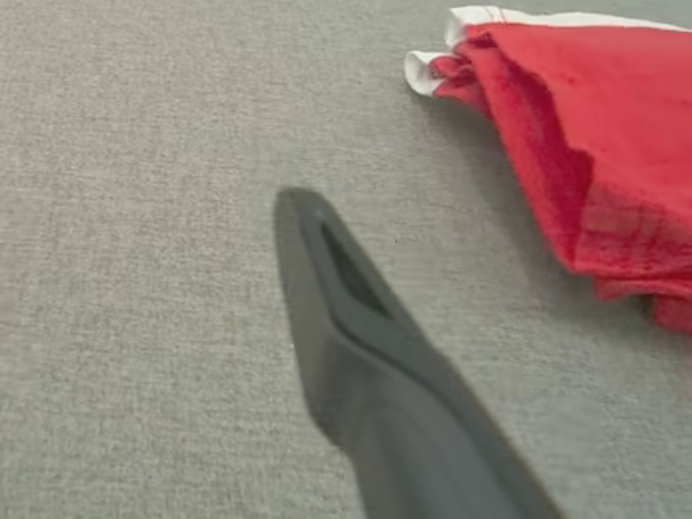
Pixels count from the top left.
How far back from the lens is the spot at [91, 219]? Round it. Around 22 cm
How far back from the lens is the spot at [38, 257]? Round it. Around 21 cm
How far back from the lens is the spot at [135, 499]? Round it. Around 18 cm
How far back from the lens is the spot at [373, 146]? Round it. Around 28 cm
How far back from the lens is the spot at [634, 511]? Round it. Around 22 cm
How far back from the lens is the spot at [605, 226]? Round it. Around 23 cm
